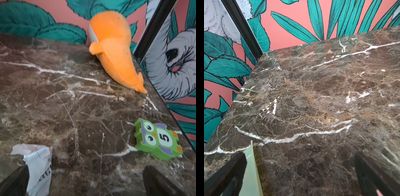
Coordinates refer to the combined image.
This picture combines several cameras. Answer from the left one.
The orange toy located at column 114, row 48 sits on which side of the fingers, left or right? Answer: right
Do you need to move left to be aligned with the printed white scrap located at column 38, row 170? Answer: yep
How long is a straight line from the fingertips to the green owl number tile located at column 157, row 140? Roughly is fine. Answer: 14 centimeters
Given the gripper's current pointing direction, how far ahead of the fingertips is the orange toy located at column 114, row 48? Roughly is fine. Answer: 22 centimeters
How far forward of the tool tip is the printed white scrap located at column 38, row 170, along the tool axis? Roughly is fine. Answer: 3 centimeters
